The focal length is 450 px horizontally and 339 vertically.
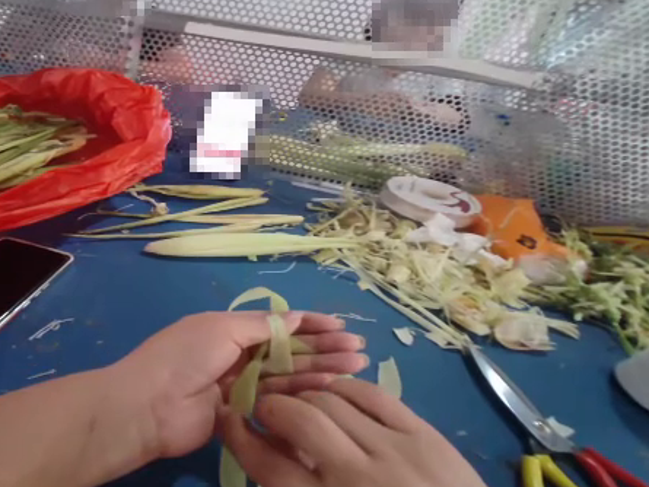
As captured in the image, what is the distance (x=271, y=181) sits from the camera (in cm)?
64.9

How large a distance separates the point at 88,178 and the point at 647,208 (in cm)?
69.2

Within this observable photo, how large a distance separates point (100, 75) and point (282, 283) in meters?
0.371

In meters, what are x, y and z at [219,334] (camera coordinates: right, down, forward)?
(-0.056, 0.063, 0.241)

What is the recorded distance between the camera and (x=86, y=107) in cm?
47.2

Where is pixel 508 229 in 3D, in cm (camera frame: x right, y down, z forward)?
(19.2, -2.7, 57.7)

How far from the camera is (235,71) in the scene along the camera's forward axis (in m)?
1.176

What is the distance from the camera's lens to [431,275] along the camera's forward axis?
50.3cm

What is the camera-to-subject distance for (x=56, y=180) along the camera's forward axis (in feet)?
1.184

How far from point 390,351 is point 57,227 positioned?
0.344 meters

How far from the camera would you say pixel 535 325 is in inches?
19.35

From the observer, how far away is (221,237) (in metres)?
0.474

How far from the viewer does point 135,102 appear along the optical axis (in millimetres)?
437

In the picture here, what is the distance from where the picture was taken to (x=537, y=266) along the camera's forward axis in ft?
1.871

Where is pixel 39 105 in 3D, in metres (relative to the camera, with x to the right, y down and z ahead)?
(-0.358, -0.230, 0.480)
